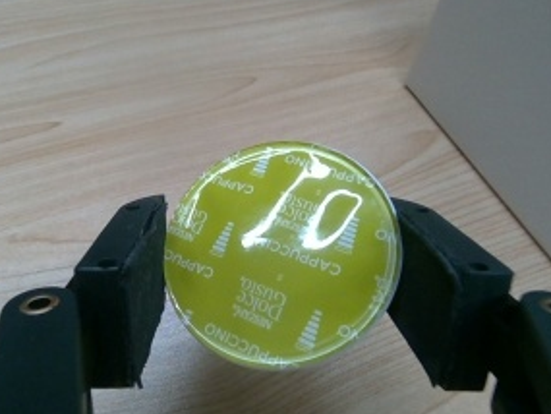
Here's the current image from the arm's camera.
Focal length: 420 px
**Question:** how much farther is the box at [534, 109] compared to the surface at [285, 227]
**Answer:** 2.9 inches

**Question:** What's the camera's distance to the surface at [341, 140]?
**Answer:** 7.8 inches

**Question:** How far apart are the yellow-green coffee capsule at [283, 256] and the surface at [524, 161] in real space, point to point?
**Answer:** 5.1 inches

